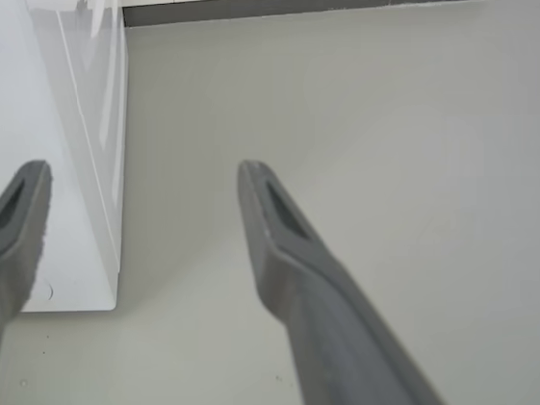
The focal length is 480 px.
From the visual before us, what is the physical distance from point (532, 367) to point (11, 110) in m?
0.54

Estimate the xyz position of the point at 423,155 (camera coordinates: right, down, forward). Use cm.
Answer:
(19.9, -6.7, 71.6)

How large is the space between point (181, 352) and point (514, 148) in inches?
20.67

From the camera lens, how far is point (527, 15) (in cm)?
94.1

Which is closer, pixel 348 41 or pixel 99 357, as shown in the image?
pixel 99 357

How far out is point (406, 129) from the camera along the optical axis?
0.74m

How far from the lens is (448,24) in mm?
910

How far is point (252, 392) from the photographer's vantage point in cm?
49.8

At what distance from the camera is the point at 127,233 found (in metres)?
0.58

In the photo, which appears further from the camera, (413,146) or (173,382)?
(413,146)

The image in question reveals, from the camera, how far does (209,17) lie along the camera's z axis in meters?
0.88

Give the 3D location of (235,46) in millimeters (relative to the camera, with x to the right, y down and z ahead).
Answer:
(-58, -276, 835)

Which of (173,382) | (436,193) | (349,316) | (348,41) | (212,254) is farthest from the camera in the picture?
(348,41)

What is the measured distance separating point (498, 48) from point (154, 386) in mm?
759

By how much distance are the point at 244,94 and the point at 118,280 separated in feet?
1.21

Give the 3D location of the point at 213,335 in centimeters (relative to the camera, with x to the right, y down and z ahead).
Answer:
(-6.1, 14.0, 52.6)

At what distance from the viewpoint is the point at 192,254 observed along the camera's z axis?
1.904ft

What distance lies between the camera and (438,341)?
1.823ft

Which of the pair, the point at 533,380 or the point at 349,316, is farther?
the point at 533,380

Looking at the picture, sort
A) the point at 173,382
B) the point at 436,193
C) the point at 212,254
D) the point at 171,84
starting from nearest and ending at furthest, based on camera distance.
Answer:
1. the point at 173,382
2. the point at 212,254
3. the point at 436,193
4. the point at 171,84

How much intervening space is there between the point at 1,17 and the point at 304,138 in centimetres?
53.7

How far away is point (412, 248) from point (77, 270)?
0.39 m

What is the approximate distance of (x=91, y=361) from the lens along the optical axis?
489 mm
